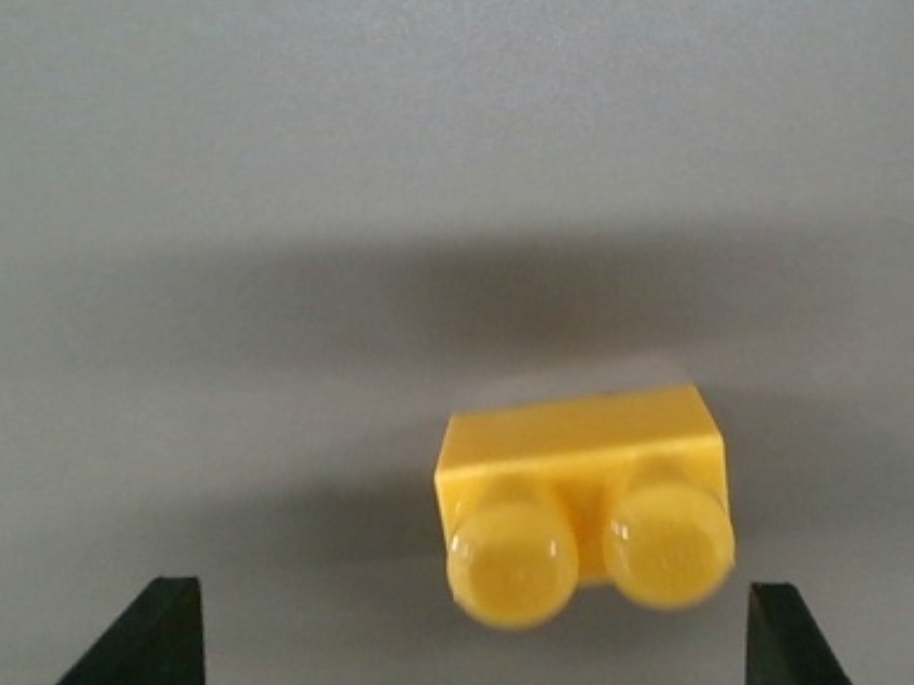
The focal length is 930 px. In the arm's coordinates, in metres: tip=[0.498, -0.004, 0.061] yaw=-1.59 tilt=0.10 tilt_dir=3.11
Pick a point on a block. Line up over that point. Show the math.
Block: pixel (564, 495)
Spot straight below the gripper: (486, 541)
Error right in the image ~ 0.016 m
Error up in the image ~ 0.003 m
Image right, in the arm's axes = (cos(yaw), sin(yaw)) = (cos(-1.59), sin(-1.59)) = (-0.019, -1.000)
Image up, in the arm's axes = (-sin(yaw), cos(yaw)) = (1.000, -0.019)
Move = error right * image right + error up * image up = 0.016 * (-0.019, -1.000) + 0.003 * (1.000, -0.019) = (0.003, -0.016) m
New position = tip + move = (0.498, -0.004) + (0.003, -0.016) = (0.501, -0.020) m
Distance to move = sqrt(0.003**2 + (-0.016)**2) = 0.016 m
Already lined up (within 0.02 m)? 0.016 < 0.02, so yes
